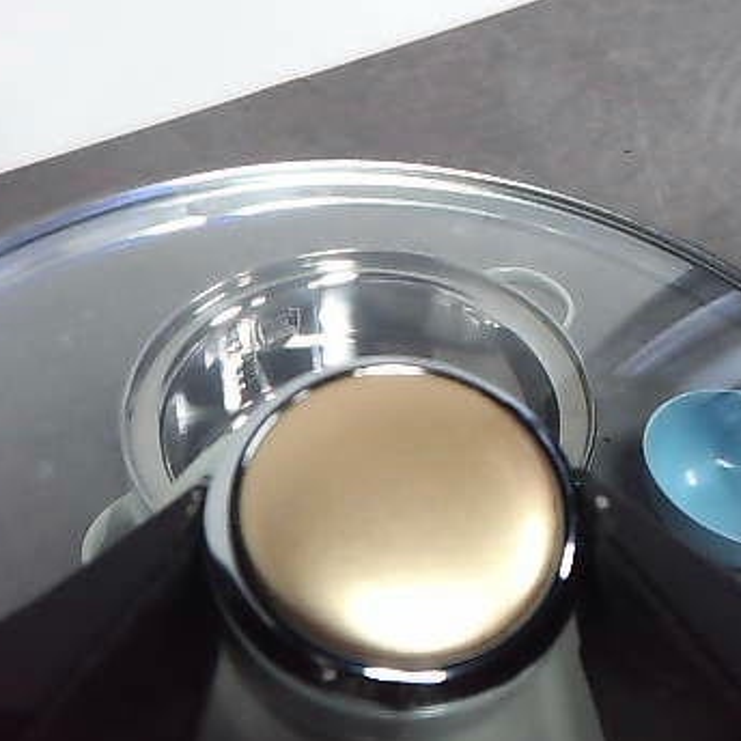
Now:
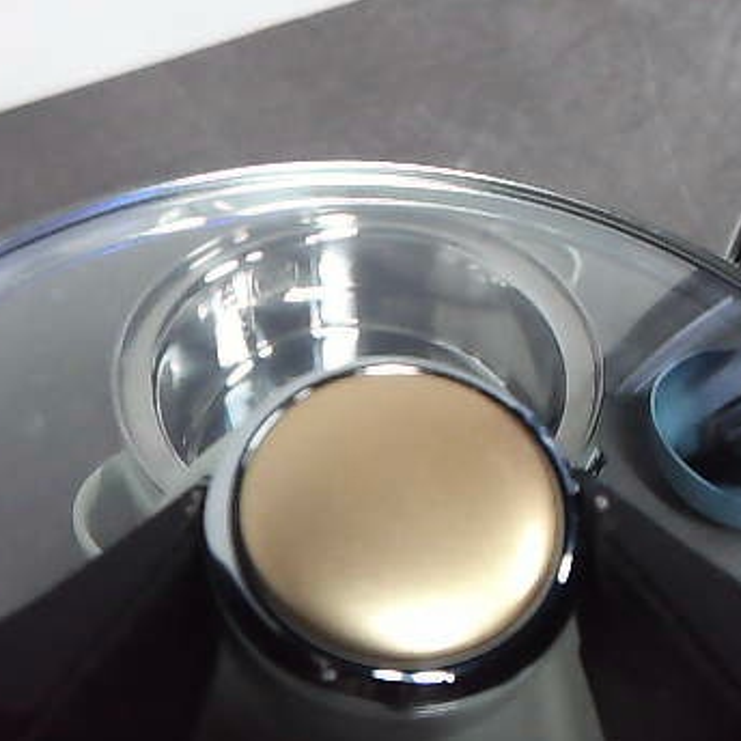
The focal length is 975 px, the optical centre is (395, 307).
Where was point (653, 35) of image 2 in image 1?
[645, 91]
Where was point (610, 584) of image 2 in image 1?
on the gripper
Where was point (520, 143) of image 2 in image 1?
hidden
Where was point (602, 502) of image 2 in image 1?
on the gripper
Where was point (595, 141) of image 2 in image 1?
[589, 192]
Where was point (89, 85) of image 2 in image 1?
[100, 142]
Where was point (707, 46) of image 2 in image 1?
[697, 100]
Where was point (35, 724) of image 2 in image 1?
on the gripper
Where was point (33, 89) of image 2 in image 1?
[46, 147]
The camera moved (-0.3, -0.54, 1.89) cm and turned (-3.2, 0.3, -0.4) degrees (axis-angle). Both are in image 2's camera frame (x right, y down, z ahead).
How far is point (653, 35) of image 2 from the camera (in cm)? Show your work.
Match in image 1: (645, 91)
Lens distortion: small
With the camera's turn undone = (645, 91) rotated by (3.2, -0.3, 0.4) degrees = (645, 35)
Disparity in x = 645 - 653 = -8 px, too small to triangulate
Depth by eye ≈ 94.0 cm
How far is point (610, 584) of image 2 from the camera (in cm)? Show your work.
Match in image 1: it moves with the camera, so can't triangulate
Depth by eye ≈ 10.5 cm
